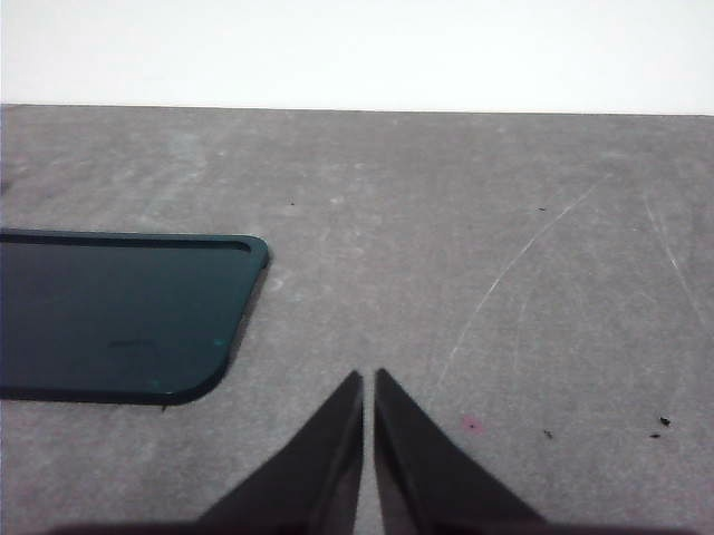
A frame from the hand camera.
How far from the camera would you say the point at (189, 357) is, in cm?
28.7
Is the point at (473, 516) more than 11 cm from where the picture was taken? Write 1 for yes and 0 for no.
0
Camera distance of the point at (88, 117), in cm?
65.3
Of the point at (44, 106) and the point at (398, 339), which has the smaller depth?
point at (398, 339)
